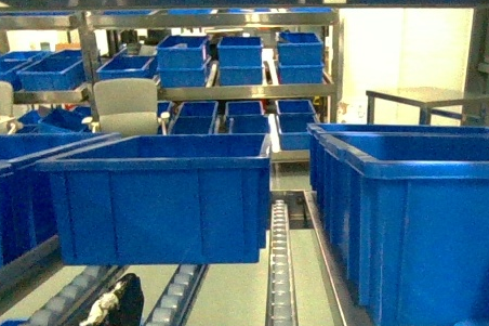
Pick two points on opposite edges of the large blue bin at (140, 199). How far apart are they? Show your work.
True size ≈ 32.4 cm
Endpoints: (55, 202), (268, 197)
Apparent size = √((268 - 55)² + (202 - 197)²) = 213 px
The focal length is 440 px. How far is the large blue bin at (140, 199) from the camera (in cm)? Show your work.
Distance from the camera = focal length × true size / apparent size = 440 × 32.4 / 213 = 66.9 cm
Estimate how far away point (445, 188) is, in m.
0.406
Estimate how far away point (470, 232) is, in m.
0.418
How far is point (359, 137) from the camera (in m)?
0.741
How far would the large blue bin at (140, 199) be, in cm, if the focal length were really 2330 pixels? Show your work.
Distance from the camera = focal length × true size / apparent size = 2330 × 32.4 / 213 = 354.4 cm
